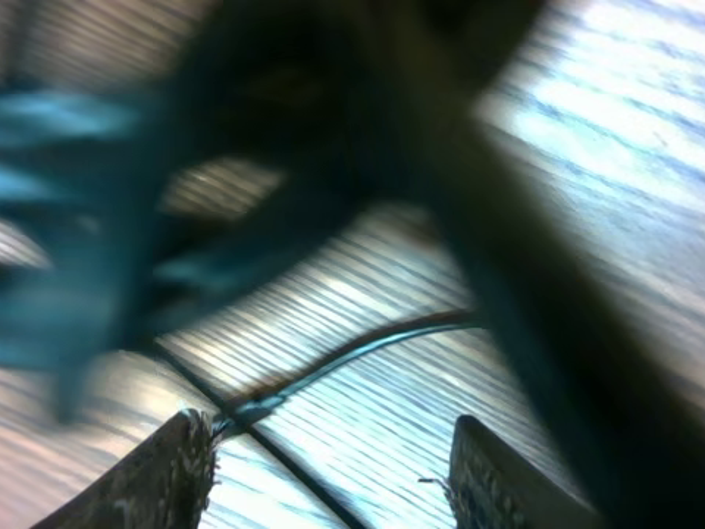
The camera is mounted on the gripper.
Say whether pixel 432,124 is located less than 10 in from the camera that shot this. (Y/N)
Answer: Y.
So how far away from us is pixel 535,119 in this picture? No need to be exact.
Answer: 5 in.
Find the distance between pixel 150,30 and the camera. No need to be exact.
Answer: 6 in.
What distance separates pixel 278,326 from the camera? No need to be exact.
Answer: 6 in.
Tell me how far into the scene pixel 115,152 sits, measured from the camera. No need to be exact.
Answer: 6 in.
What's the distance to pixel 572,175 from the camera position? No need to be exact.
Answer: 5 in.
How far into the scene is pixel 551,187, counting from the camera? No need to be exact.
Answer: 5 in.
